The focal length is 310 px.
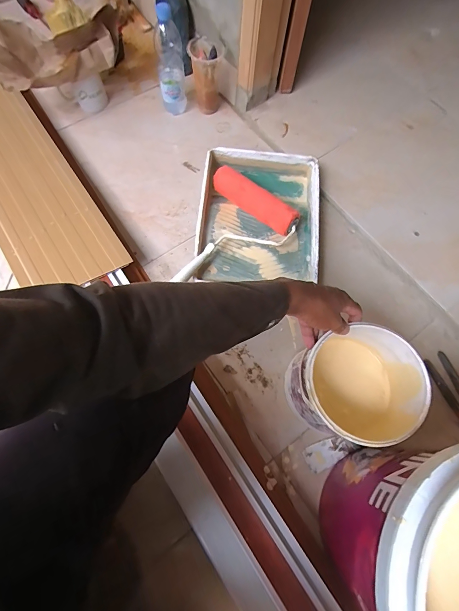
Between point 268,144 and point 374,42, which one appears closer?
point 268,144

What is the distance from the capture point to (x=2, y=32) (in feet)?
2.388

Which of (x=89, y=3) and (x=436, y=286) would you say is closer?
(x=436, y=286)

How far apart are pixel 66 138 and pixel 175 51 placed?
37.4cm

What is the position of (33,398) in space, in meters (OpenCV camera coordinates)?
(-0.127, 0.060, 0.201)

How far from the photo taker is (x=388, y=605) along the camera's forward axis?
0.283 metres

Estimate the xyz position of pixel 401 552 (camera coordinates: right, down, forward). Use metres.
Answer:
(0.162, 0.234, 0.292)

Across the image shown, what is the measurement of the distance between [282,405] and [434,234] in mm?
561

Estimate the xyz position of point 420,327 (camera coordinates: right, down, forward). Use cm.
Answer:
(42.0, 4.8, 68.0)

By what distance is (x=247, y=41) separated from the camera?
752 mm

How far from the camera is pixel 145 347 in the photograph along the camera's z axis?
25.6cm

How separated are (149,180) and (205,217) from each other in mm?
193

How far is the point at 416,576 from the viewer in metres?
0.267

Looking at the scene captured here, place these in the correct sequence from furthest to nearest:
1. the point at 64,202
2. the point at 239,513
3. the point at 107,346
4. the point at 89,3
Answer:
the point at 89,3
the point at 64,202
the point at 239,513
the point at 107,346

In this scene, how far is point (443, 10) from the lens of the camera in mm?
1066

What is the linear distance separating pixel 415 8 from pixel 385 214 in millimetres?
910

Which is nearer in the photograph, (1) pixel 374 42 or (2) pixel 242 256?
(2) pixel 242 256

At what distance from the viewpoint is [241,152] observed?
750mm

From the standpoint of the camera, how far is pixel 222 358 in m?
0.637

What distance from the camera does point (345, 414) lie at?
20.87 inches

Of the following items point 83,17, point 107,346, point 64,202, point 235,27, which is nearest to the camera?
point 107,346

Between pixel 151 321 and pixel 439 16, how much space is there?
1530mm

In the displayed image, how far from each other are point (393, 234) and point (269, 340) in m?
0.419
